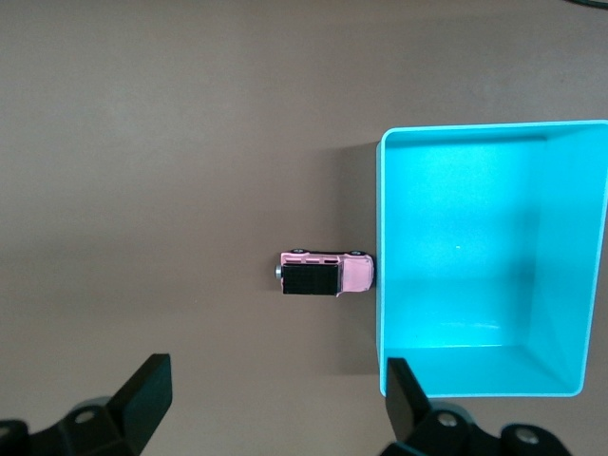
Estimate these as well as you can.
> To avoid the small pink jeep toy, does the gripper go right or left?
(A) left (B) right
A
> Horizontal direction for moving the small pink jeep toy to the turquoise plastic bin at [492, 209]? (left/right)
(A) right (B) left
A
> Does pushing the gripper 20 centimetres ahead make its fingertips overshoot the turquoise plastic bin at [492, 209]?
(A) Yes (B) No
B
